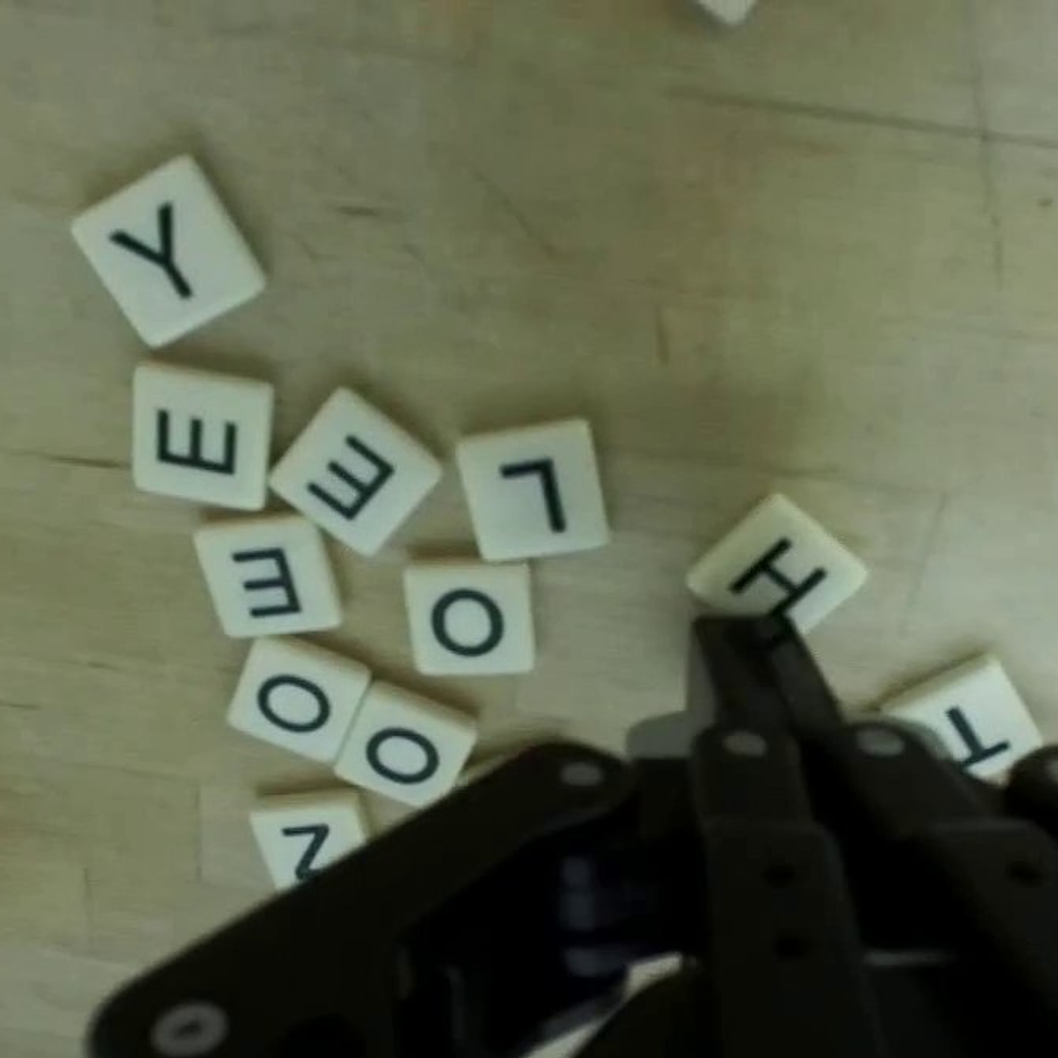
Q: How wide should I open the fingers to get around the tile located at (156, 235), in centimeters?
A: 1.9 cm
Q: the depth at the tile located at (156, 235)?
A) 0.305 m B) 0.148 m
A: B)
